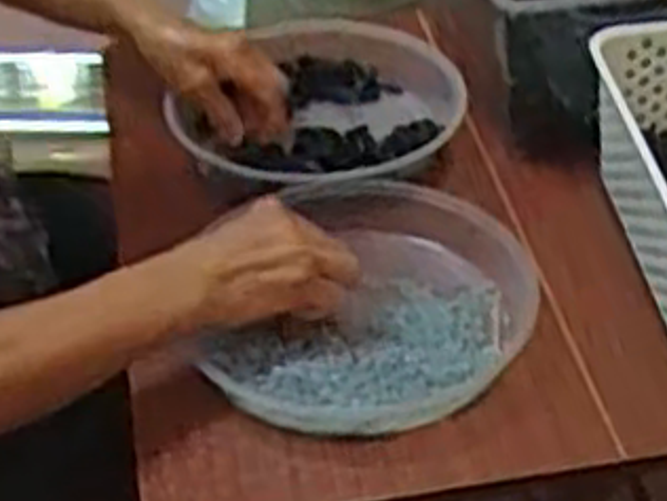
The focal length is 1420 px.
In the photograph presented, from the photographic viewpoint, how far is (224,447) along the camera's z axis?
34.12 inches

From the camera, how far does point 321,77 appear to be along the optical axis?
48.48 inches

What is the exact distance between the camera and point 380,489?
850mm

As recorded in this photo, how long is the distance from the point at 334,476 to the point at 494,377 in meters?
0.12

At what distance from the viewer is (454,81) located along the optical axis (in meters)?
1.19

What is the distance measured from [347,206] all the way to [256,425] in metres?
0.21

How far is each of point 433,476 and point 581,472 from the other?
91 mm

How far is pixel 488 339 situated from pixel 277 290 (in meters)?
0.14

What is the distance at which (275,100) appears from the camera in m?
1.12

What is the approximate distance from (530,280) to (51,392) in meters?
0.33

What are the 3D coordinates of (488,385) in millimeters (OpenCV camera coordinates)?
(97, 85, 884)

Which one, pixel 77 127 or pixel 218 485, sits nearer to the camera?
pixel 218 485

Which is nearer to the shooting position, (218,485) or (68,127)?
(218,485)

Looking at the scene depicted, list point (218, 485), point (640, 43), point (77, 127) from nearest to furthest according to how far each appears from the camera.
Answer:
point (218, 485)
point (640, 43)
point (77, 127)

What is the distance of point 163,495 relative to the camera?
84.7 centimetres

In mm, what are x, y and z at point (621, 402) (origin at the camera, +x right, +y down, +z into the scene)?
(178, 94, 866)

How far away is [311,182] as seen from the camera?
3.455 feet

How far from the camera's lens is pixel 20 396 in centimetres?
81.7

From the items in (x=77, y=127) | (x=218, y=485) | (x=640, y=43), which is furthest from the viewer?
(x=77, y=127)

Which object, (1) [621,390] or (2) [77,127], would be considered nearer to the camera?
(1) [621,390]

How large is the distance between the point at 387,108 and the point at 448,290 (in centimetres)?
27.5

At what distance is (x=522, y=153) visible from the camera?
1175 millimetres

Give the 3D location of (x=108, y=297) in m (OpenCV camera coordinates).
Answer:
(-0.135, 0.028, 0.859)
